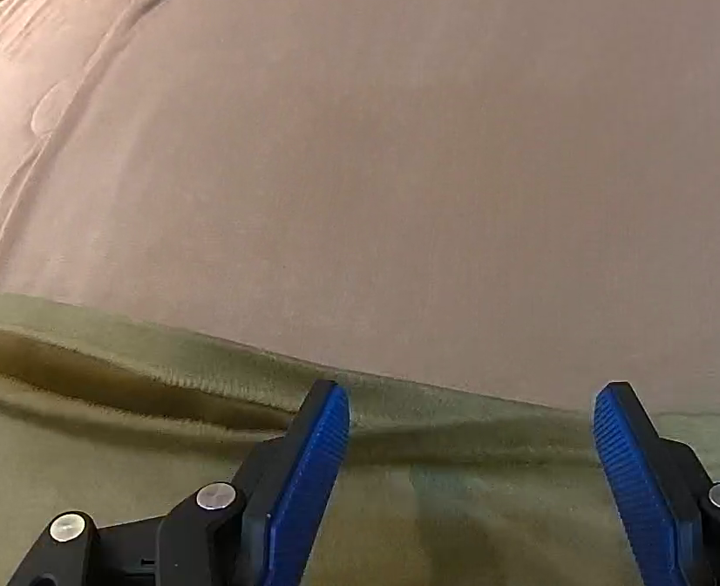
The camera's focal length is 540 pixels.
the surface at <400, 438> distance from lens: 5.9 inches
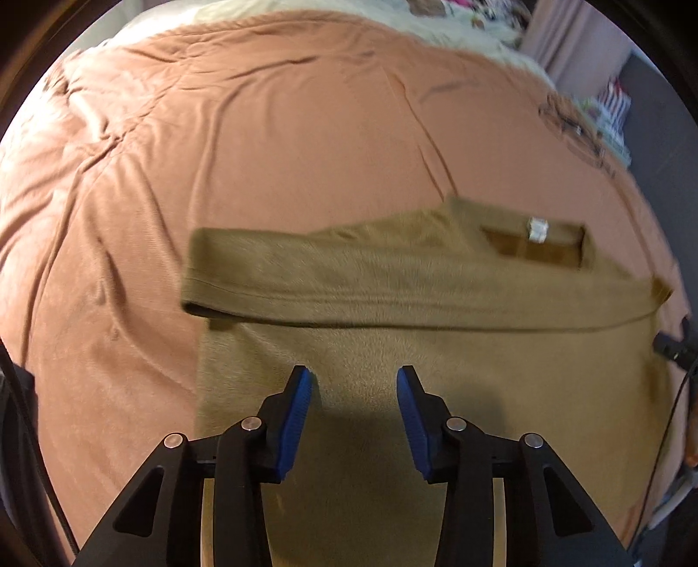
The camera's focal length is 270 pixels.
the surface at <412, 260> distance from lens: 5.8 inches
